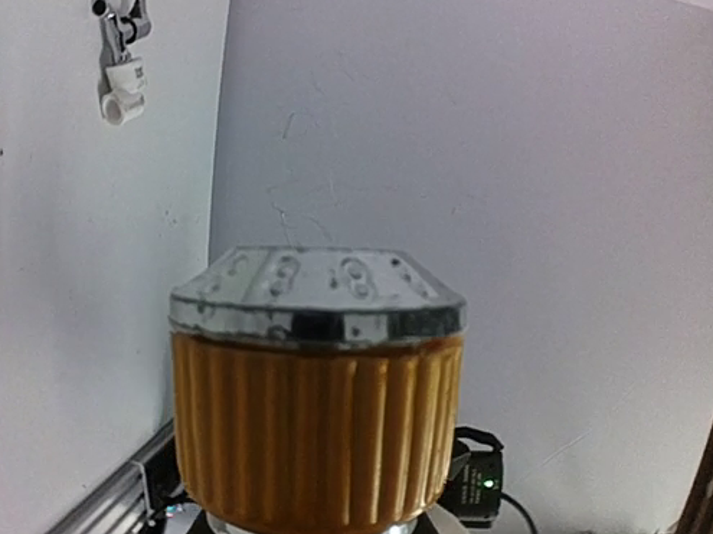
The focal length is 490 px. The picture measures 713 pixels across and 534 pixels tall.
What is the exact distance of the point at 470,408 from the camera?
0.790 metres

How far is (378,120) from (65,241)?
0.511 m

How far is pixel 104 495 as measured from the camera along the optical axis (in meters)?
0.452

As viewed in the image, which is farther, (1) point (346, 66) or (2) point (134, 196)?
(1) point (346, 66)

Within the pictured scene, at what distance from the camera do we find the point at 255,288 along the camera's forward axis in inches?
2.25

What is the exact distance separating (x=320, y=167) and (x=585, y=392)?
0.588 meters

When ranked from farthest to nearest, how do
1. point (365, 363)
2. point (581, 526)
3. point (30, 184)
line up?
point (581, 526), point (30, 184), point (365, 363)

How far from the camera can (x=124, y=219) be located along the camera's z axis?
19.27 inches

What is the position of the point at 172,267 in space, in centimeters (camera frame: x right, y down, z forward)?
(-24.5, 0.2, 62.3)

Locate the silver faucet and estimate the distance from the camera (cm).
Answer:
(127, 23), 39.8 cm

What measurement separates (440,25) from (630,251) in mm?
486

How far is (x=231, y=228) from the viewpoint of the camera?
2.563 feet

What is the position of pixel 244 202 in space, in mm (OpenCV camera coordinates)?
(-182, -105, 775)

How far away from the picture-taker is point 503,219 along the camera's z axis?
749 millimetres

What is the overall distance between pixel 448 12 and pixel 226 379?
0.803 m

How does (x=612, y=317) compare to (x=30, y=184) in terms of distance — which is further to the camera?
(x=612, y=317)

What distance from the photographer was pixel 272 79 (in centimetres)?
74.9

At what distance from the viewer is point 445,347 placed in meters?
0.061
